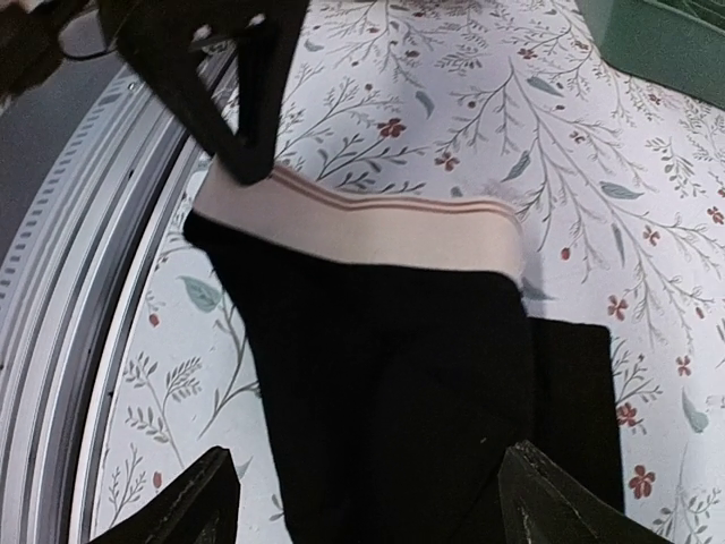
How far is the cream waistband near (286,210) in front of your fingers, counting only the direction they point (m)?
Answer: 0.099
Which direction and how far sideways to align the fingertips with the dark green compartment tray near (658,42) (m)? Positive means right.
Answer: +0.258
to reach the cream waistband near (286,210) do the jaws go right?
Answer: no
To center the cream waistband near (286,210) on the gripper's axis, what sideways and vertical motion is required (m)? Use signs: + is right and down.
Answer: (-0.035, -0.040)
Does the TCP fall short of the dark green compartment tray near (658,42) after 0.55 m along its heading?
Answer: no
